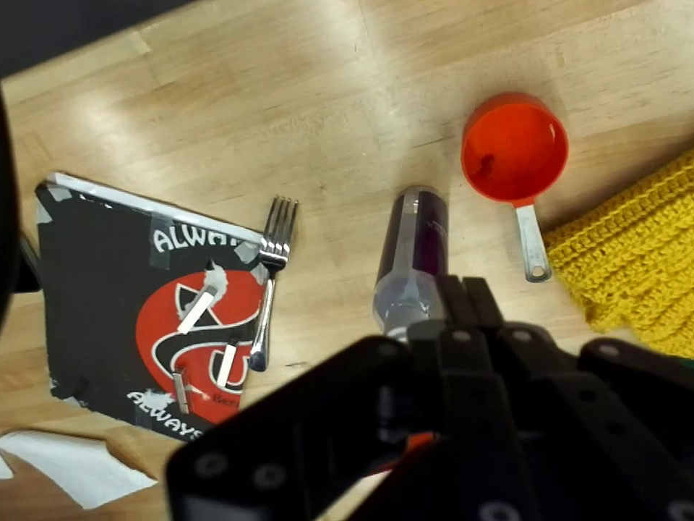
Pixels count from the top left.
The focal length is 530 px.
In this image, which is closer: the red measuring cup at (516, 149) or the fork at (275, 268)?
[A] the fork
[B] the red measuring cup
B
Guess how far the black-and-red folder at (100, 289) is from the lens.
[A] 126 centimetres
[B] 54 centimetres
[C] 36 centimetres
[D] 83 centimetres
B
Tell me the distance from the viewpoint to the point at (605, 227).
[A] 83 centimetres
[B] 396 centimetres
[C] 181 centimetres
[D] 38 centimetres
D
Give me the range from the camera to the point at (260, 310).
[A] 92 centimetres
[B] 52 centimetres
B
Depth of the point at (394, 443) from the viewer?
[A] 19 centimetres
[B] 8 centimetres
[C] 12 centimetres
C
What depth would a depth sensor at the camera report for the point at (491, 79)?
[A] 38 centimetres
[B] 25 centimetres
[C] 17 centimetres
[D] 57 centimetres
A
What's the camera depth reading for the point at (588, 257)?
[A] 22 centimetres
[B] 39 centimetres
B
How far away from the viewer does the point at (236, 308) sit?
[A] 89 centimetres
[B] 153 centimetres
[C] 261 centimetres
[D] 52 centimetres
D
